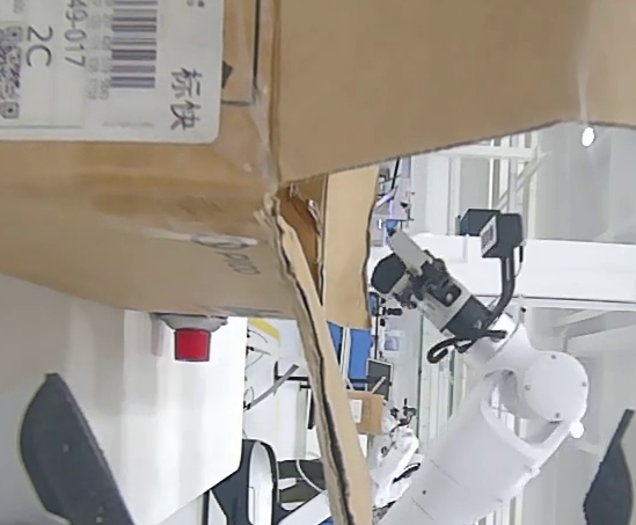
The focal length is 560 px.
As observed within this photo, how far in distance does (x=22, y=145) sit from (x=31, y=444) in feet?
0.330

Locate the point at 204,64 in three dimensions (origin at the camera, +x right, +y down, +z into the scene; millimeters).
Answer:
(-30, -51, 162)

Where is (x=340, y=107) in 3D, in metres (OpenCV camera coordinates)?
(0.006, -0.037, 0.147)

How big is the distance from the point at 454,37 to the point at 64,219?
4.94 inches

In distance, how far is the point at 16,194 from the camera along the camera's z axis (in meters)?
0.164

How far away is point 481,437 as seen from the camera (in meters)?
0.565

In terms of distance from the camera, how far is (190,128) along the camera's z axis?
161 mm

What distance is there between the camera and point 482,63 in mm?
122

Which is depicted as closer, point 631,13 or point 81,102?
point 631,13

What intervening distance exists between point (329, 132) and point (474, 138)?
0.040 m

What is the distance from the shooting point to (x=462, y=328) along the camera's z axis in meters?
0.598

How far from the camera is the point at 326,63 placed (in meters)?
0.150

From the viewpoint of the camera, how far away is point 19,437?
90 mm

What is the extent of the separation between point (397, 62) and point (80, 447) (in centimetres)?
10.7

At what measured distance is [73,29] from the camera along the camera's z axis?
6.50 inches

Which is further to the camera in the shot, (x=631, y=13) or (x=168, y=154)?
(x=168, y=154)

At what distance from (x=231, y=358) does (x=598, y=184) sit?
21.222ft

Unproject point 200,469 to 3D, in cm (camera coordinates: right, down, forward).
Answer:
(-14.9, 25.8, 66.8)

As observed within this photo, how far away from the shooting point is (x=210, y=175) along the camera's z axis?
15.9cm

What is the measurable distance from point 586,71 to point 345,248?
1.203 ft
